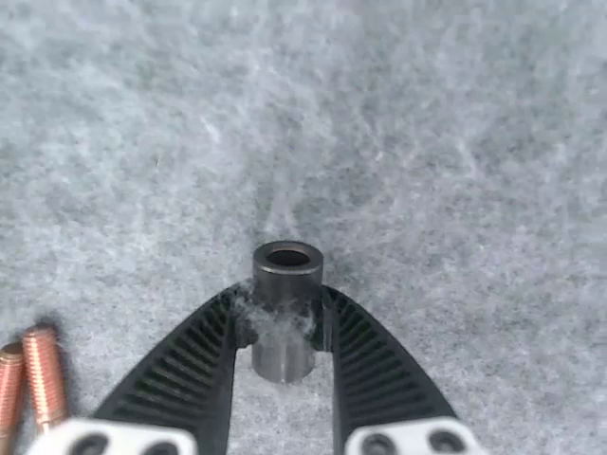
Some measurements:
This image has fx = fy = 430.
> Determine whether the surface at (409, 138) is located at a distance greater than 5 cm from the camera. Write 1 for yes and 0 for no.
1
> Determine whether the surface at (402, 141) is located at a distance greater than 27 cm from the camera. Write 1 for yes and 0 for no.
0
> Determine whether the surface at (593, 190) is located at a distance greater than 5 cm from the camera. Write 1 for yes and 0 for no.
1
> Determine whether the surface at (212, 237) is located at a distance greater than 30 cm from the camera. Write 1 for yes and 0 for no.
0
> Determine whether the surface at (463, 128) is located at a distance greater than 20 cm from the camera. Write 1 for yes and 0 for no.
0
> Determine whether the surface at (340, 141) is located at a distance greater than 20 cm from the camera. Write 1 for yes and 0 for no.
0
